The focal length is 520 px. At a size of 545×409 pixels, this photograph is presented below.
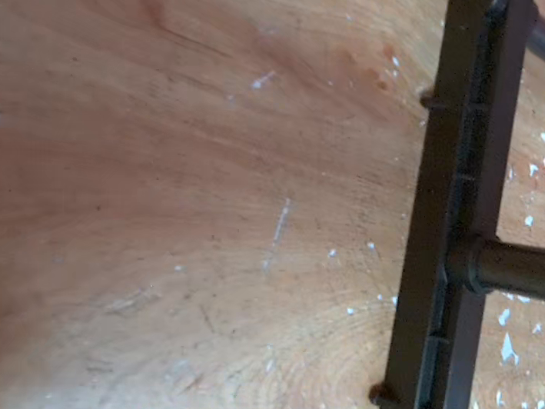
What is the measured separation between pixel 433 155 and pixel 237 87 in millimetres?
75

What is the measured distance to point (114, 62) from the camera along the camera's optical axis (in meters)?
0.141

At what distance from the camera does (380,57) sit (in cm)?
17.7

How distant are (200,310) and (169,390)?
0.021 metres

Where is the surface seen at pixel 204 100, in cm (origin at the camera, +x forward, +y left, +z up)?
(15.0, 1.6, 2.6)

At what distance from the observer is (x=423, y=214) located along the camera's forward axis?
0.181 m

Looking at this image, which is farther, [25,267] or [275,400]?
[275,400]

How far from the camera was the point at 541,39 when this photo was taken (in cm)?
20.9

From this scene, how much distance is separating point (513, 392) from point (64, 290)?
0.620 feet

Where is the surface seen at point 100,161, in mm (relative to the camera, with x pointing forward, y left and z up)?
(140, 39, 10)

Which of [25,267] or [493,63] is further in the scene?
[493,63]

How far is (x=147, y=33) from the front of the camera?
144 millimetres

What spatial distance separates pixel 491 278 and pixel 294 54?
9.2cm

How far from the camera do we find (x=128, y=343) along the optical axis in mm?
144

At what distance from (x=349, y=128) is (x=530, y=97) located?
10.4 centimetres

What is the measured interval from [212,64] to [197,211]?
0.125 ft

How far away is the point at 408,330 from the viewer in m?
0.178

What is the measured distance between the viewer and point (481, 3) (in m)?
0.178

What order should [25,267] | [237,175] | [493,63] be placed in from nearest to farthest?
1. [25,267]
2. [237,175]
3. [493,63]

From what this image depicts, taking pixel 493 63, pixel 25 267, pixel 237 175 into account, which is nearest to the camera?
pixel 25 267

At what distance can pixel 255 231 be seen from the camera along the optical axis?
0.518 ft

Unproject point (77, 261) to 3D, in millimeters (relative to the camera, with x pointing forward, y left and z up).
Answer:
(138, 44, -13)

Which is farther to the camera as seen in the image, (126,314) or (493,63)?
(493,63)
